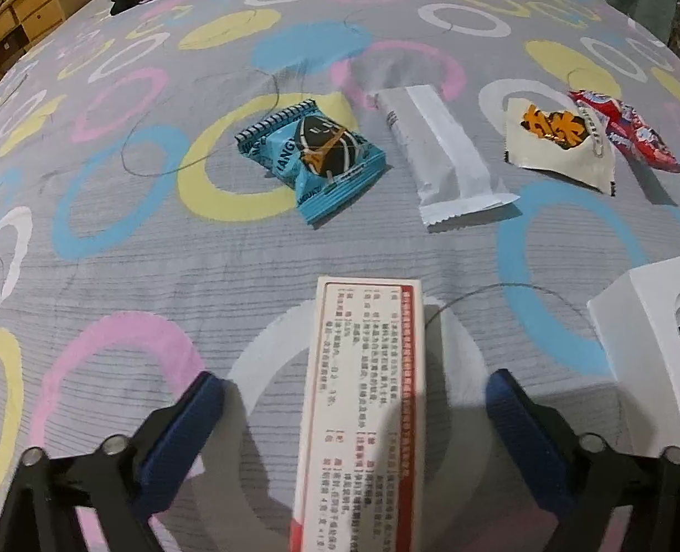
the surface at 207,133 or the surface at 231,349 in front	The surface at 231,349.
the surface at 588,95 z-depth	18.2 centimetres.
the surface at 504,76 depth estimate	20.9 centimetres.
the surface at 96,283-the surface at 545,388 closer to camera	The surface at 545,388.
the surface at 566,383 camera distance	10.5 centimetres.
